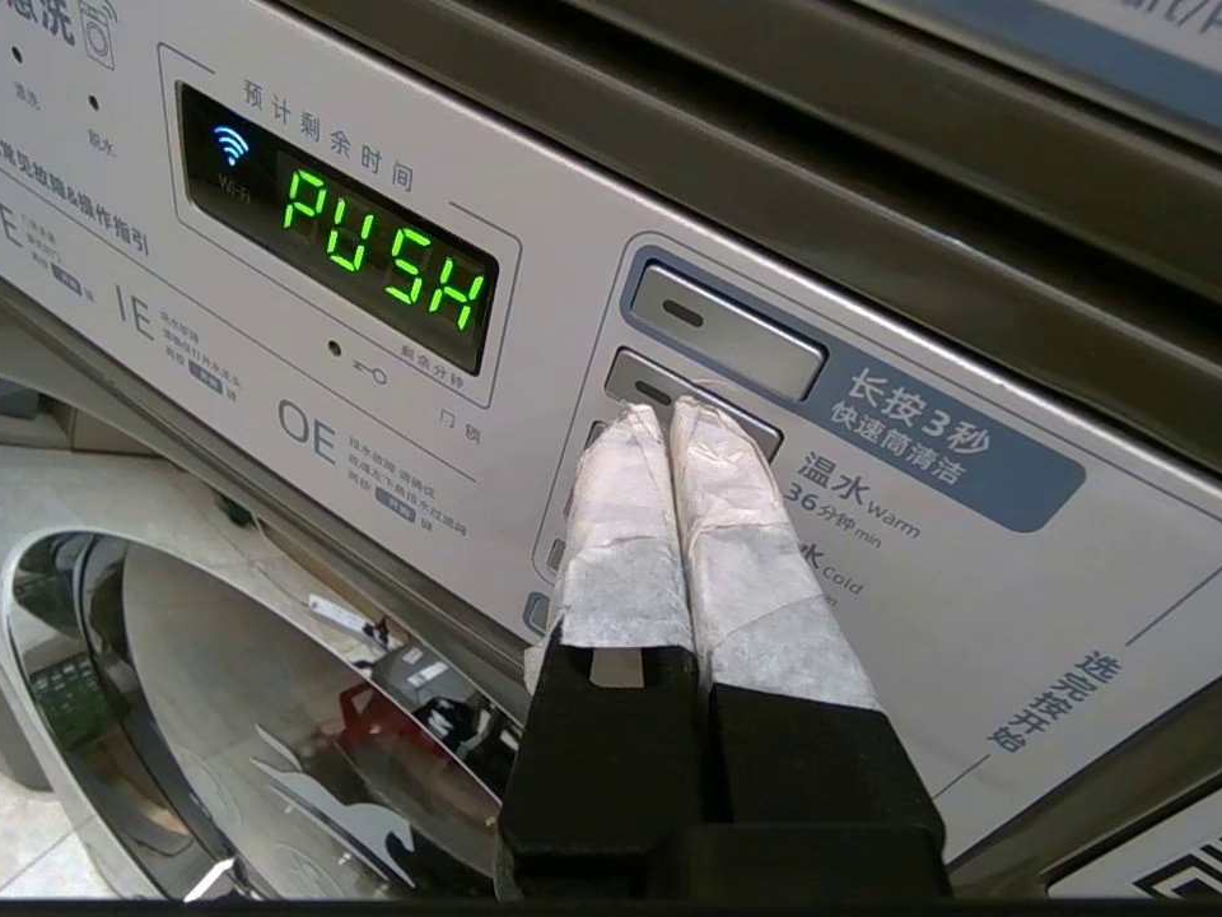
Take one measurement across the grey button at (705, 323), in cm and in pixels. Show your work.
Physical span ≈ 2.8 cm
Edge pixels: (637, 289), (815, 378)
Span in pixels = √((815 - 637)² + (378 - 289)²) = 199 px
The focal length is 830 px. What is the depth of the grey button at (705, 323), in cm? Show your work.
Depth = focal length × physical span / span in pixels = 830 × 2.8 / 199 = 11.7 cm
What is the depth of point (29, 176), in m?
0.180
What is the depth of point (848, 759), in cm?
7.3
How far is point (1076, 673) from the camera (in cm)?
11.9
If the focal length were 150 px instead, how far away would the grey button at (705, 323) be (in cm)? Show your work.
Depth = focal length × physical span / span in pixels = 150 × 2.8 / 199 = 2.1 cm
